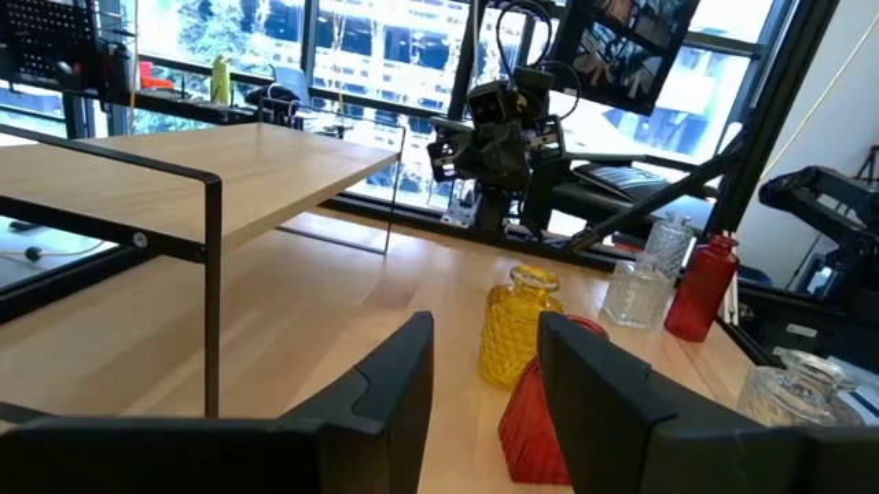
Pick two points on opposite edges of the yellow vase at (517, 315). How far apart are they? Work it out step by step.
Physical span: about 11.1 cm
Opposite edges: (481, 373), (545, 272)
Span in the image = sqrt((545 - 481)^2 + (373 - 272)^2) = 120 px
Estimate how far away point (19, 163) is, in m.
0.264
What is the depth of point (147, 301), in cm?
41.3
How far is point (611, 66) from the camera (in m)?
1.272
